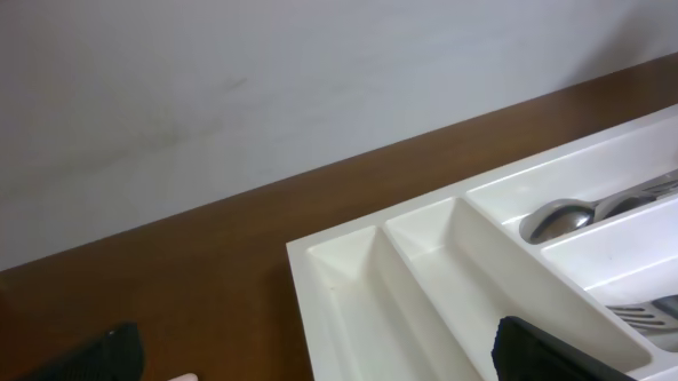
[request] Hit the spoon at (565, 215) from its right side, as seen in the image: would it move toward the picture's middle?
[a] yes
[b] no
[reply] a
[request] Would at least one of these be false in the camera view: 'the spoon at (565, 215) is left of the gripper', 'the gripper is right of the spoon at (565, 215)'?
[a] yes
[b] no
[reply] a
